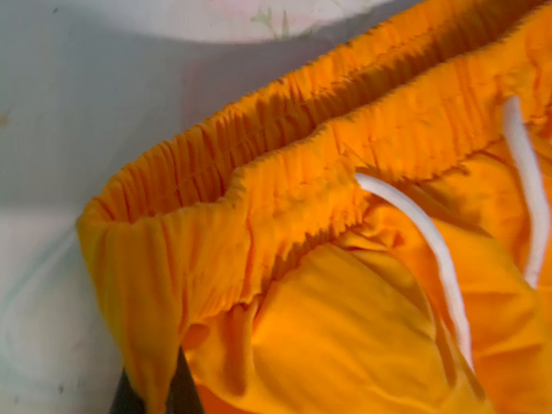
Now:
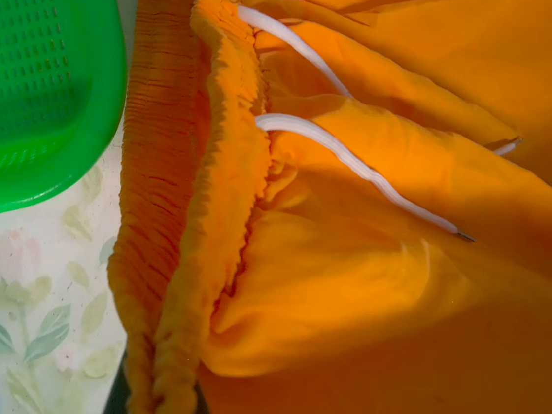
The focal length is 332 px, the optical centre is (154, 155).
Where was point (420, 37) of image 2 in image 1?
out of view
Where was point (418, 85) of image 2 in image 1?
out of view
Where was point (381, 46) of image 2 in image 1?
out of view
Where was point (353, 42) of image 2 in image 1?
out of view
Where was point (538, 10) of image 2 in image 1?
out of view
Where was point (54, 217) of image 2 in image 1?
out of view
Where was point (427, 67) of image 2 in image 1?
out of view
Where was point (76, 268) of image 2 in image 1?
out of view
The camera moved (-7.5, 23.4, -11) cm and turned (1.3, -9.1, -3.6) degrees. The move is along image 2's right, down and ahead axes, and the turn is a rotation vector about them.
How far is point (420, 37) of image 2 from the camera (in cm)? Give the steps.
Match in image 1: out of view, so can't triangulate
Estimated depth ≈ 21.7 cm
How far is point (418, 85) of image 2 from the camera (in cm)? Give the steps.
Match in image 1: out of view, so can't triangulate
Estimated depth ≈ 21.0 cm
